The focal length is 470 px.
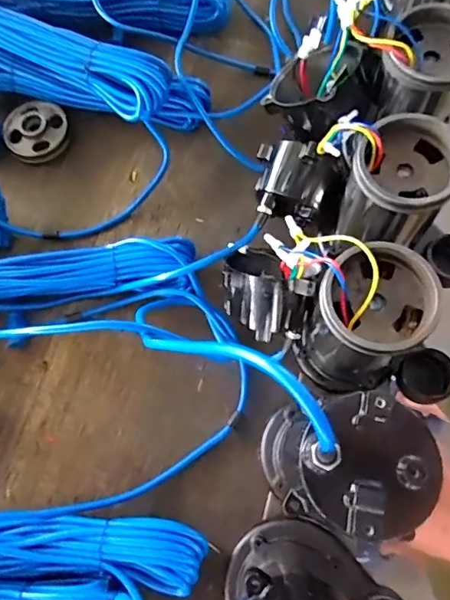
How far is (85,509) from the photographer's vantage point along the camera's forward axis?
48.9cm

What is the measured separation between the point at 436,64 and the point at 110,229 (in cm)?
40.3

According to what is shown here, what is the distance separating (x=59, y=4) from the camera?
671 mm

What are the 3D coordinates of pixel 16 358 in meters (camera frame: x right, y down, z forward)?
(-0.256, 0.071, 0.571)

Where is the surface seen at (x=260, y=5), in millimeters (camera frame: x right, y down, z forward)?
(57, -476, 769)

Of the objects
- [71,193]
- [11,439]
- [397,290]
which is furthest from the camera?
[71,193]

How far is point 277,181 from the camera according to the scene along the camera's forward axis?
0.510 meters

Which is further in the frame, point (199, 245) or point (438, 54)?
point (199, 245)

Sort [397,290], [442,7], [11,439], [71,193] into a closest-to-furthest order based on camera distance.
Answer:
[397,290] → [442,7] → [11,439] → [71,193]

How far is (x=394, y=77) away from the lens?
0.450 metres

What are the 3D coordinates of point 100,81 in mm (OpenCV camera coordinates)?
(-158, -276, 594)

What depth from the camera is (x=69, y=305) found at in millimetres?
575

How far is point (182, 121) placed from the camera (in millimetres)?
630

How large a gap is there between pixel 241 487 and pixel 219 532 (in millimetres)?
51

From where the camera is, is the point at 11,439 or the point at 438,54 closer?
the point at 438,54

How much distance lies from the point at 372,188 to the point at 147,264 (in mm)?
256

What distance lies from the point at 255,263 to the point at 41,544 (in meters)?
0.360

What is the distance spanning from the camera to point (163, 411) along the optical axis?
54.3 centimetres

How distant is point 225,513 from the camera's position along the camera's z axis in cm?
50.7

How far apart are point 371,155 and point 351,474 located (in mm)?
268

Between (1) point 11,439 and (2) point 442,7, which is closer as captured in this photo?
(2) point 442,7

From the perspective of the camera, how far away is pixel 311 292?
0.432m

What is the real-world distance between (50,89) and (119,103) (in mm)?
119
